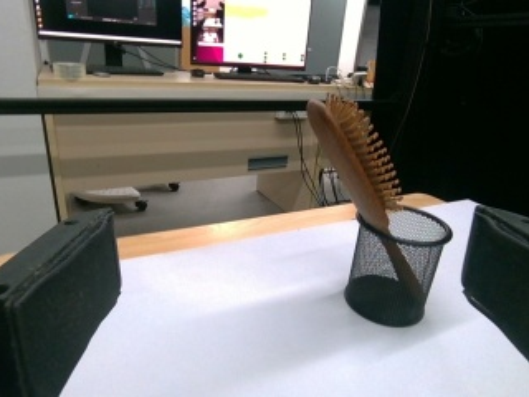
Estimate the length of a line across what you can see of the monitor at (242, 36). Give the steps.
Real size ≈ 61.0 cm
Endpoints: (190, 36), (308, 36)
Size in the image = 308 − 190 = 118 px
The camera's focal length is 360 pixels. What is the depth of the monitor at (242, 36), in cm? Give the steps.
Depth = focal length × real size ÷ size in the image = 360 × 61.0 ÷ 118 = 186.1 cm
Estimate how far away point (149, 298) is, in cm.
37.4
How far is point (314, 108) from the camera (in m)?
0.294
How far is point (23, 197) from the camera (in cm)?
128.0
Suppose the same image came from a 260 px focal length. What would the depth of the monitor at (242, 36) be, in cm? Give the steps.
Depth = focal length × real size ÷ size in the image = 260 × 61.0 ÷ 118 = 134.4 cm
